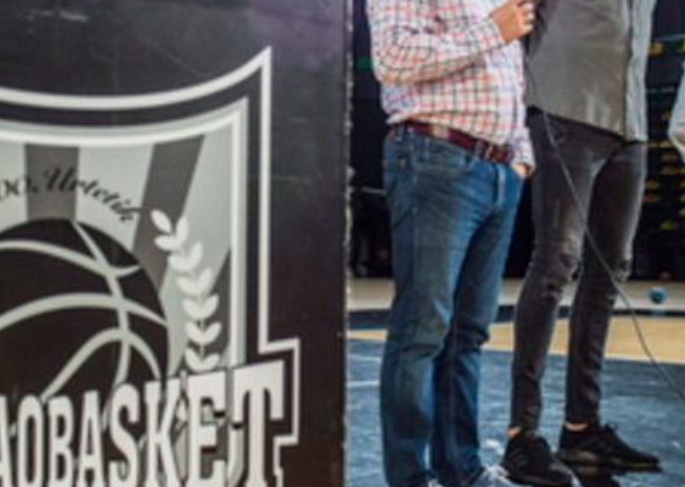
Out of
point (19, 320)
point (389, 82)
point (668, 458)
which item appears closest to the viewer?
point (19, 320)

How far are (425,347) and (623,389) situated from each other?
2361 mm

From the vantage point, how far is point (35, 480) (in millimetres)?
1058

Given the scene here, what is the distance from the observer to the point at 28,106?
3.43 ft

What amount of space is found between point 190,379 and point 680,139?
8.31ft

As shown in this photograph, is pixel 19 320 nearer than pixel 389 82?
Yes

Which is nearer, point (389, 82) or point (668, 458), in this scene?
point (389, 82)

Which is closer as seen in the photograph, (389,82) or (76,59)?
(76,59)

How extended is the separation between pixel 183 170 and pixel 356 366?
14.4 feet

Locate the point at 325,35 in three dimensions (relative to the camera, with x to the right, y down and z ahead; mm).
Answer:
(-18, -211, 1243)

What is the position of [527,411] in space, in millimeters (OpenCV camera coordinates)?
(428, 390, 2854)

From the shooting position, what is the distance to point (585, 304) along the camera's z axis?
304cm

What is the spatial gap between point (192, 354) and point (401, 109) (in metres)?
1.44

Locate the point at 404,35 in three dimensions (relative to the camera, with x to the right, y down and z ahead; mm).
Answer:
(124, -414, 2441)

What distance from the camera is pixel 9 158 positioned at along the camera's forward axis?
1.04 metres

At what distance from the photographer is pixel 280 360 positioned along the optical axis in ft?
3.93

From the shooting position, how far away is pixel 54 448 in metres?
1.07

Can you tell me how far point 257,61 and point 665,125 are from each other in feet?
46.5

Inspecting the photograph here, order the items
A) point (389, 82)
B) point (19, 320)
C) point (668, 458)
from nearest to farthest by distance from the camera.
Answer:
1. point (19, 320)
2. point (389, 82)
3. point (668, 458)

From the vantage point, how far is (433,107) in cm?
247

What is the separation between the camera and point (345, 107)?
1284 mm

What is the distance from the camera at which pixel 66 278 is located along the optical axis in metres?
1.07

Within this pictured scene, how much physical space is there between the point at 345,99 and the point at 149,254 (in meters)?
0.30
